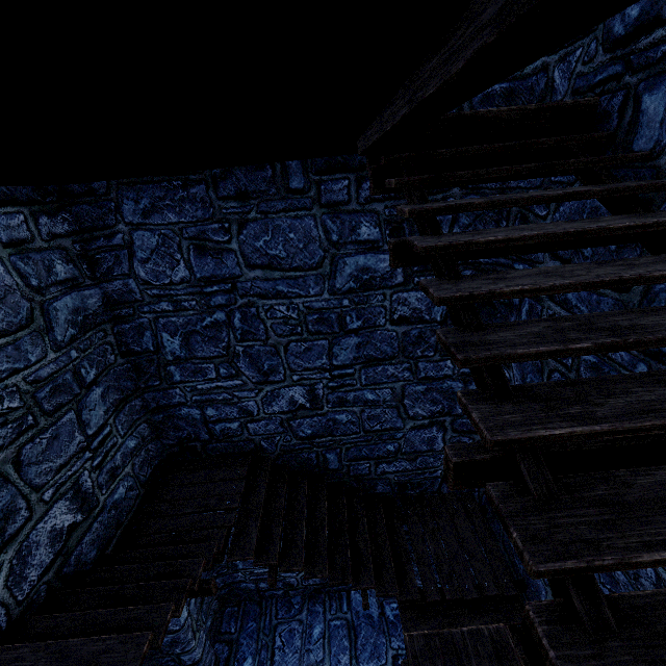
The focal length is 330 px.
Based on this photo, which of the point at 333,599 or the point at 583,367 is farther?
the point at 333,599

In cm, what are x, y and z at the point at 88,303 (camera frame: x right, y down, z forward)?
(-345, -42, 471)

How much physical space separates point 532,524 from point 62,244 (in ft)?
18.4

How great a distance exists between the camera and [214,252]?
190 inches

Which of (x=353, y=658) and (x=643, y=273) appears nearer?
(x=643, y=273)

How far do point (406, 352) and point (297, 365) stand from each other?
6.08 feet

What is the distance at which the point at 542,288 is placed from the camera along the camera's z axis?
1756 mm

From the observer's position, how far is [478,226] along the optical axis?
15.7 ft

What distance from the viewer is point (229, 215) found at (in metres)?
4.64

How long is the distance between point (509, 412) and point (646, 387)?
2.14 ft

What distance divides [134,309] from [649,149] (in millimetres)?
6158

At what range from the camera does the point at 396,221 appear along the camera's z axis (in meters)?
4.74

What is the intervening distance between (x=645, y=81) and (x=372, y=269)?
10.5ft

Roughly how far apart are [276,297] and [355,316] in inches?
50.3

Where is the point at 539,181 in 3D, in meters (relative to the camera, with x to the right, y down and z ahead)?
(2.42, -1.78, 3.90)

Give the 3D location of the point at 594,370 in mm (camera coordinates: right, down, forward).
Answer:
(2640, 383, 3359)

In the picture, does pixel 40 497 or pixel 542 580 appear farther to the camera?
pixel 542 580

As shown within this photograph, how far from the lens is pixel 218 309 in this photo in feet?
17.0

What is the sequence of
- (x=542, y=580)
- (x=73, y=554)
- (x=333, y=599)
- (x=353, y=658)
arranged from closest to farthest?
(x=73, y=554) → (x=542, y=580) → (x=353, y=658) → (x=333, y=599)

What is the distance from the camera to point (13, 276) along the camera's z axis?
3645mm

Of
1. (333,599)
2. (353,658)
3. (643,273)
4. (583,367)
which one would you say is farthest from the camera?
(333,599)

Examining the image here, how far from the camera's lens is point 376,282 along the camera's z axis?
16.7 feet

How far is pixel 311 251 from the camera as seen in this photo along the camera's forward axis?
16.0 feet
